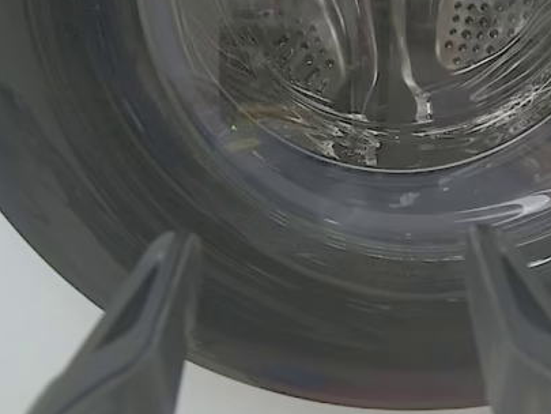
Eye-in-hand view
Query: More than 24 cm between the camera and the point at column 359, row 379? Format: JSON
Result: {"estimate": true}
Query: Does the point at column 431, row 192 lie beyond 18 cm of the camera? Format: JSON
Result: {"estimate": true}
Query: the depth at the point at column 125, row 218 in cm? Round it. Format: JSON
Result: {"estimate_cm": 36}
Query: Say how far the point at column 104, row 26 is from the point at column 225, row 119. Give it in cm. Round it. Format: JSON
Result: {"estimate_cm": 8}
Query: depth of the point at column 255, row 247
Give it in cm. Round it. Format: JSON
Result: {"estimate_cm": 38}
